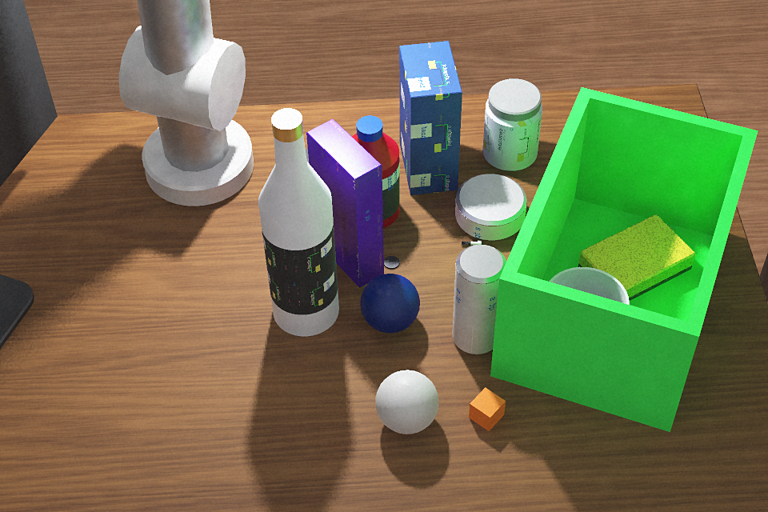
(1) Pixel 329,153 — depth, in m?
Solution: 1.33m or so.
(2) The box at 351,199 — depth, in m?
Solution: 1.34m or so.
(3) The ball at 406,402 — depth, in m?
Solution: 1.27m or so.
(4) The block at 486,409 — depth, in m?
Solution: 1.30m or so.
